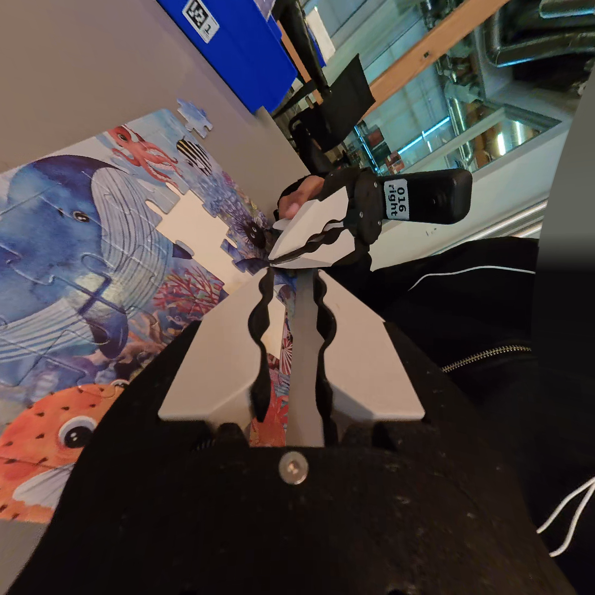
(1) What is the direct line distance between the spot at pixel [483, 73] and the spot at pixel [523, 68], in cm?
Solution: 41.6 centimetres
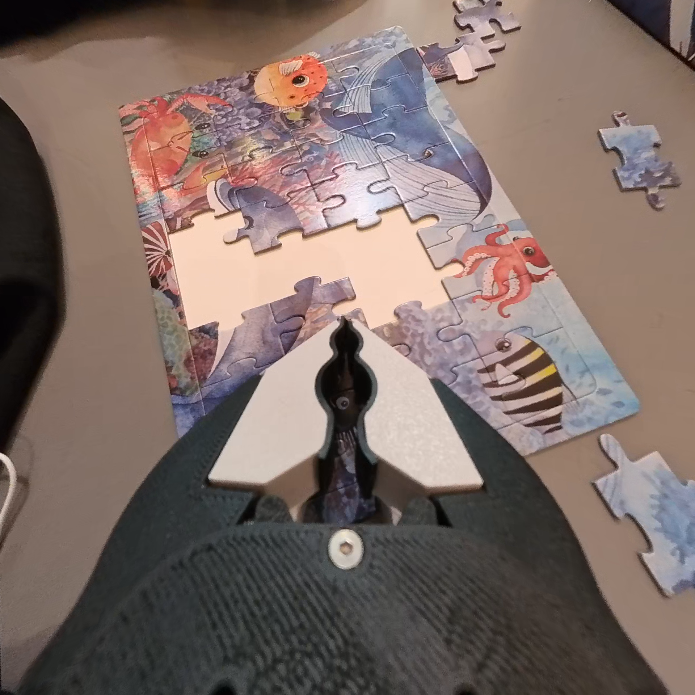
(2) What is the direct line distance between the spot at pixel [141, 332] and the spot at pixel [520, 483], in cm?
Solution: 18.4 centimetres
